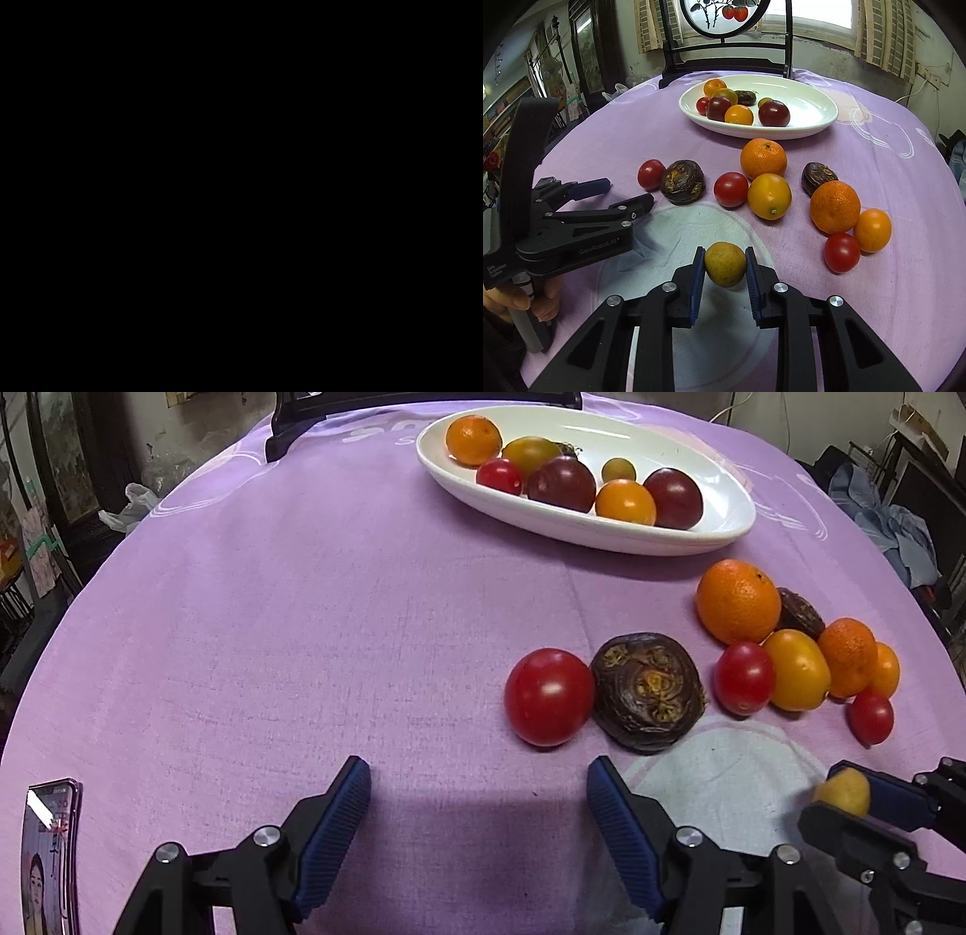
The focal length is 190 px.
Query: The big mandarin @ 763,158 — depth, in cm? Tell me briefly.
Result: Somewhere near 15.7cm.
Query: The small yellowish fruit @ 725,264 — depth, in cm? Tell me briefly.
Result: Somewhere near 10.1cm.
Query: The yellow-orange tomato @ 769,196 — depth, in cm? Tell me briefly.
Result: Somewhere near 13.4cm.
Query: The white oval dish @ 809,100 — depth, in cm? Tell me briefly.
Result: Somewhere near 28.1cm.
Query: The surface at 841,198 — depth, in cm? Tell me briefly.
Result: Somewhere near 11.9cm.
Query: The red tomato @ 651,174 — depth, in cm? Tell me briefly.
Result: Somewhere near 17.5cm.
Query: What distance separates the red tomato @ 651,174 from the small yellowish fruit @ 725,264, in cm? Tell me briefly.
Result: Around 12.3cm, point to point.
Query: I need to know which of the surface at 691,189 and the small orange tomato @ 872,230 is farther from the camera. Answer in a sentence.
Result: The surface at 691,189 is further away.
